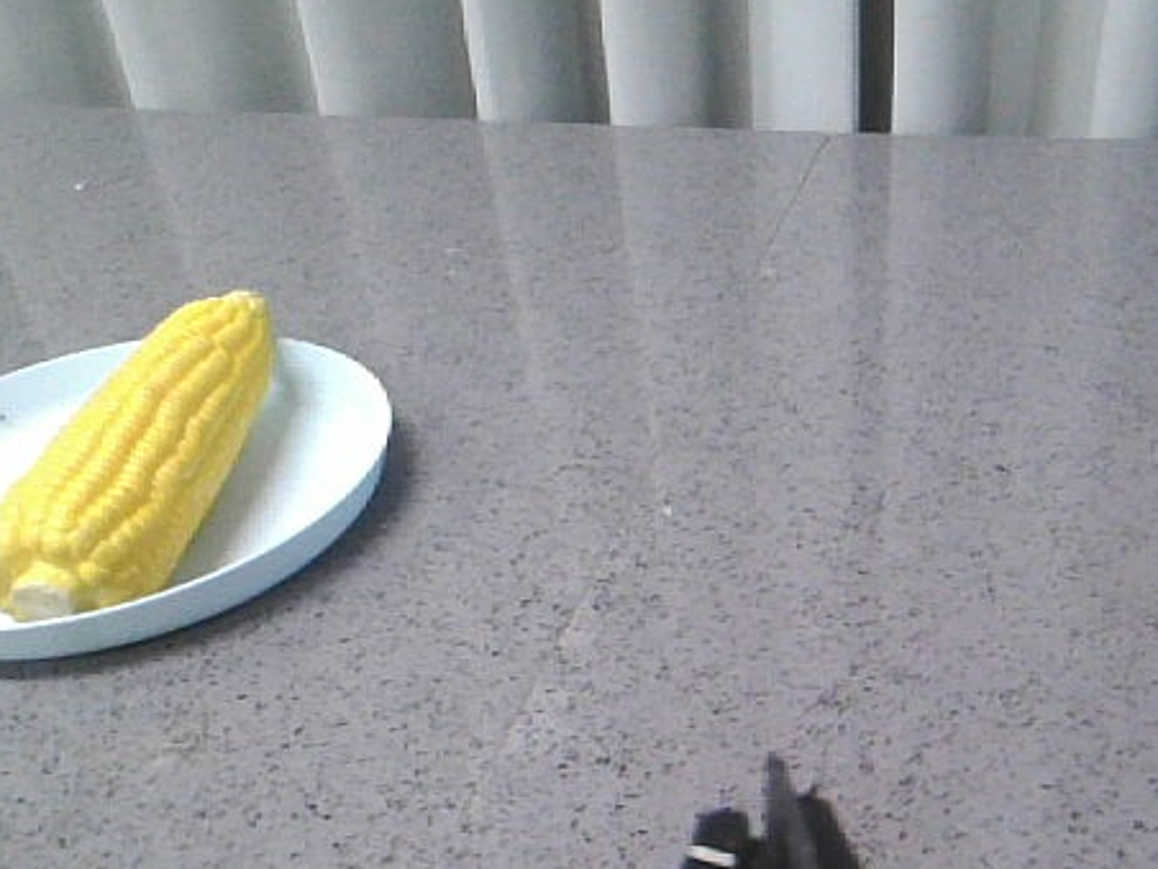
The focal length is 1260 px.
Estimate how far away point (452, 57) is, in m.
0.800
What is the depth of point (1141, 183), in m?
0.654
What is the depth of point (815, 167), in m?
0.695
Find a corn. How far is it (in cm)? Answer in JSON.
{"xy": [93, 529], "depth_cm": 36.6}
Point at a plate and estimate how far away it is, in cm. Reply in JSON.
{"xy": [303, 478], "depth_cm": 44.9}
